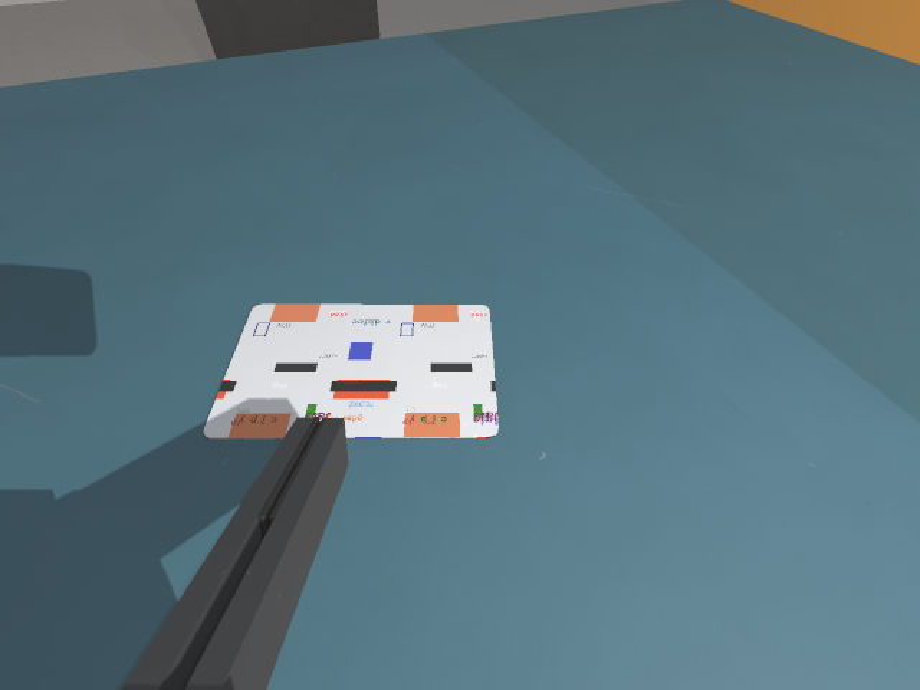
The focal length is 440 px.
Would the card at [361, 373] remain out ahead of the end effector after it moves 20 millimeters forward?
Yes.

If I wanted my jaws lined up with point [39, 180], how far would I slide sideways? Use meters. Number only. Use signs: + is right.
-0.168

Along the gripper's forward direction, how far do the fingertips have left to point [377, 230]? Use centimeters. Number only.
10.4

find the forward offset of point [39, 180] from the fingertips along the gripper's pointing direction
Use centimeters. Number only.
13.6

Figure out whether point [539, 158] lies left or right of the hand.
right

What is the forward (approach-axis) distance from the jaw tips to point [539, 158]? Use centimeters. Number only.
16.1

